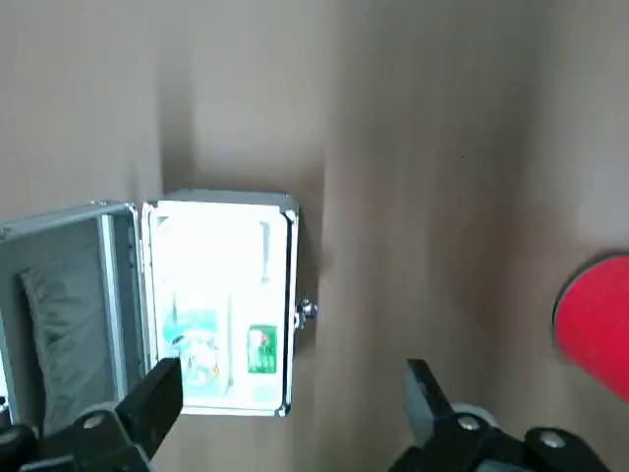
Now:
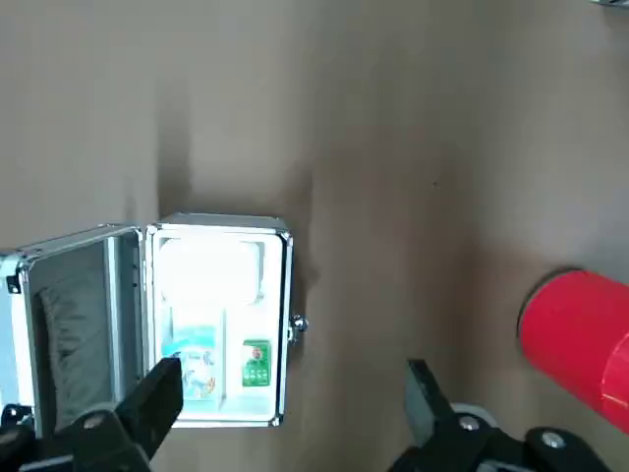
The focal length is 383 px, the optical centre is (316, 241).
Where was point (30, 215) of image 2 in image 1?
[35, 192]
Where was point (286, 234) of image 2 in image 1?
[291, 213]
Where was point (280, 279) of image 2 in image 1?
[286, 262]
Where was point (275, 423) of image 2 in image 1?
[282, 413]
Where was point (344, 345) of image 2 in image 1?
[360, 332]
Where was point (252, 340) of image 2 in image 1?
[258, 325]
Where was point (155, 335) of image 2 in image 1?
[156, 319]
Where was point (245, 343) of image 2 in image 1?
[251, 328]
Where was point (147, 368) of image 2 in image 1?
[148, 353]
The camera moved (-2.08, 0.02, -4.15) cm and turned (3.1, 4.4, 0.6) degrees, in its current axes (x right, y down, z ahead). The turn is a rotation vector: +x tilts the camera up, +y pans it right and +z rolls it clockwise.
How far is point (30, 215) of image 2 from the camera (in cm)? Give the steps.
In image 1: (35, 192)
Lens distortion: small
Corrected for the turn = (35, 192) rotated by (-3.1, -4.4, -0.6) degrees = (-12, 214)
Parallax in x = -12 - 30 = -42 px
Pixels from centre = -12 - 316 = -328 px
Depth = (focal length * move right - pixels from centre * move ahead) / parallax = (383 * (-2.08) - (-328) * (-4.15)) / (-42) = (-796.64 - 1361.2) / (-42) = -2157.84 / (-42) = 51.4 cm
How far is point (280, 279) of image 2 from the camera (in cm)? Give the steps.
In image 1: (286, 262)
Lens distortion: small
Corrected for the turn = (286, 262) rotated by (-3.1, -4.4, -0.6) degrees = (256, 284)
Parallax in x = 256 - 280 = -24 px
Pixels from centre = 256 - 316 = -60 px
Depth = (focal length * move right - pixels from centre * move ahead) / parallax = (383 * (-2.08) - (-60) * (-4.15)) / (-24) = (-796.64 - 249) / (-24) = -1045.64 / (-24) = 43.6 cm
